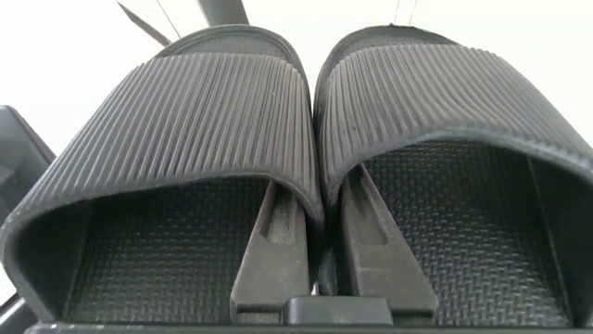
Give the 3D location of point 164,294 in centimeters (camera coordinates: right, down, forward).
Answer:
(-4.1, 4.0, 9.5)

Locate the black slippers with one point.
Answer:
(222,121)

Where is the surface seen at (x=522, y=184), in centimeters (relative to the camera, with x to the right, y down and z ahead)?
(8.3, 0.7, 11.0)

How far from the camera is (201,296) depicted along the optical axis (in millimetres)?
95

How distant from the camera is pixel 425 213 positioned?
0.107 metres

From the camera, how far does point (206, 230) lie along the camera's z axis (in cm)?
10.6

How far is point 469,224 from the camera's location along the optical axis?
10.5 cm

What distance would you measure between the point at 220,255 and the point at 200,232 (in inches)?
0.45

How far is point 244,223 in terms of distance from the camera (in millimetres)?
108

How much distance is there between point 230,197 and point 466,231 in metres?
0.085

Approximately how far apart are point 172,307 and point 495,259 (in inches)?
4.09

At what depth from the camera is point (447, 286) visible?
0.095 meters

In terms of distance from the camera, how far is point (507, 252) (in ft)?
0.323

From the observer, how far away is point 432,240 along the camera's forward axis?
10.3 cm

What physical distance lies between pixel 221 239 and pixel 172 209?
0.88 inches
